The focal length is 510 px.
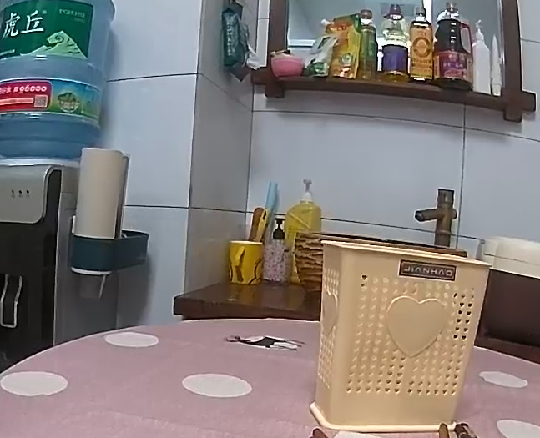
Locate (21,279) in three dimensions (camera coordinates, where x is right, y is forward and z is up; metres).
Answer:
(-0.472, 0.894, -0.100)

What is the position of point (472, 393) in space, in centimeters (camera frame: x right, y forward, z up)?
(23.7, 52.9, -18.5)

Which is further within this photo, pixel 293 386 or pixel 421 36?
pixel 421 36

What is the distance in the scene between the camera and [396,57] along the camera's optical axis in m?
1.28

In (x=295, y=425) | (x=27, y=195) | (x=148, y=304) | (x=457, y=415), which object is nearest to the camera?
(x=295, y=425)

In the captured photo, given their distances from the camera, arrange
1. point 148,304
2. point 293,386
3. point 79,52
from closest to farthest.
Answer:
1. point 293,386
2. point 79,52
3. point 148,304

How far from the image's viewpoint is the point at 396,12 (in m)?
1.30

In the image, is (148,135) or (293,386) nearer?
(293,386)

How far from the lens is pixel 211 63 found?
45.11 inches

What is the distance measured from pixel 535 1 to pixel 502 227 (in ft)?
2.28

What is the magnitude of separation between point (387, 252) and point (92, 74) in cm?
82.2

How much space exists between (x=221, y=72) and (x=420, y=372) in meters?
0.96

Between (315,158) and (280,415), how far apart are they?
3.483 feet

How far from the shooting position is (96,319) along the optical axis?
1026 mm

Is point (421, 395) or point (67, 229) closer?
point (421, 395)

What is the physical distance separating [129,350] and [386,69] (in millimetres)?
1020

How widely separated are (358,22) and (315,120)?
311 mm

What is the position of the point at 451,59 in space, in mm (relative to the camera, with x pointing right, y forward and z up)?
(461, 1218, 427)

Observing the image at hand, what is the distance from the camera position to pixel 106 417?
0.38 meters

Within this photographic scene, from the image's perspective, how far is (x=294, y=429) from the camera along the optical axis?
390 mm

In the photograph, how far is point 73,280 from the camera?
93.1cm

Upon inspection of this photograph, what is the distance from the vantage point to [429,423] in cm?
41.5

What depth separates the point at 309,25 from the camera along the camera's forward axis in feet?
4.73
